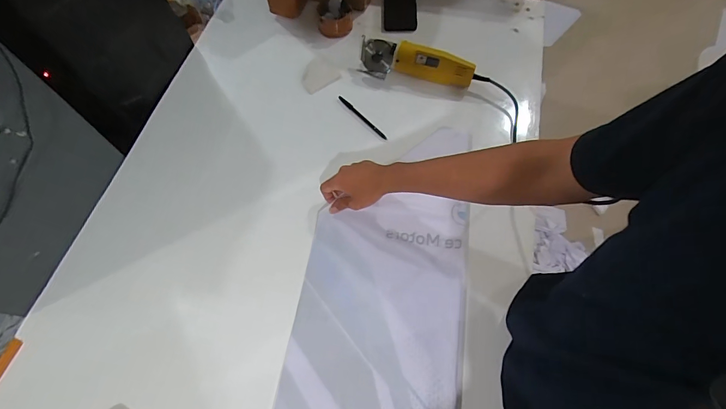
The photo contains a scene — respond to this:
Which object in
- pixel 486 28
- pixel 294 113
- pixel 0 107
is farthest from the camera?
pixel 486 28

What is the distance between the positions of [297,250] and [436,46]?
613 mm

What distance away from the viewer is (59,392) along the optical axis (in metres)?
0.557

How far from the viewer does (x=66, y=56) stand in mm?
665

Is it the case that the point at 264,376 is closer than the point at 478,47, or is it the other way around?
the point at 264,376

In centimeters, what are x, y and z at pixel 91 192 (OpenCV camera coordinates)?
(-48.6, -2.2, 65.2)

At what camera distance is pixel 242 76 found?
82.8 cm

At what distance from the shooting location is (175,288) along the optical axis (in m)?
0.615

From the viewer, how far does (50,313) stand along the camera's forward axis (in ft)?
1.962

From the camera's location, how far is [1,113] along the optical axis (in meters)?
0.497

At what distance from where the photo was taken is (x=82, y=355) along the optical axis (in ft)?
1.897

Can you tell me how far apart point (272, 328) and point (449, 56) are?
631 millimetres

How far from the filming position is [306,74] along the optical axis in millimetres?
805

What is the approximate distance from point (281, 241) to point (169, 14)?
553mm

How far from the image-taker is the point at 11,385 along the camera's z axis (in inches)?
21.85

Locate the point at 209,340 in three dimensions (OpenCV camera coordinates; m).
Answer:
(-0.248, 0.218, 0.586)

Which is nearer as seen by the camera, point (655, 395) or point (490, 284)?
point (655, 395)

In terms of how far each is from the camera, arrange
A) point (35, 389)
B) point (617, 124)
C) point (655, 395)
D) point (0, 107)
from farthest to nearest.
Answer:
point (35, 389) > point (0, 107) > point (617, 124) > point (655, 395)

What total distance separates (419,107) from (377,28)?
0.272 metres

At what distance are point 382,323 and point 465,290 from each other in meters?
0.143

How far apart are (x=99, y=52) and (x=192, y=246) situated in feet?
1.370

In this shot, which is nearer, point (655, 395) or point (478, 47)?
point (655, 395)

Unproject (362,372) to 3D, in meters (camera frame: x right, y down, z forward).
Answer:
(-0.001, 0.251, 0.543)
